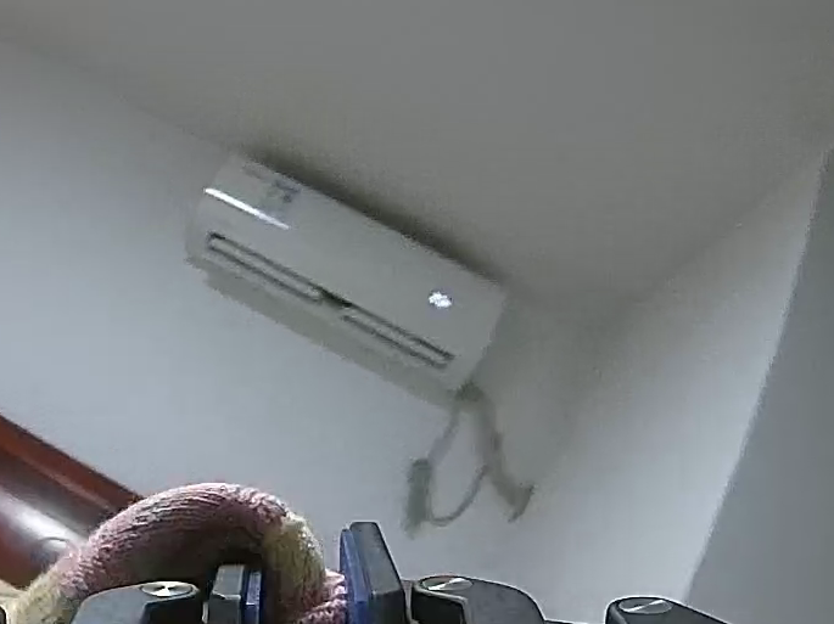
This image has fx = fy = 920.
<question>Would a 20 cm slot accommodate the air conditioner widthwise?</question>
<answer>nope</answer>
<question>Compute the real length of the air conditioner. Give it in centimetres. Leave out the unit.</question>
<answer>86</answer>
<question>The red-brown headboard — depth? Give it in centimetres. Leave out the unit.</question>
<answer>215</answer>
<question>Give me the range from the camera to the air conditioner. Give it in centimetres. Leave out the unit.</question>
<answer>235</answer>
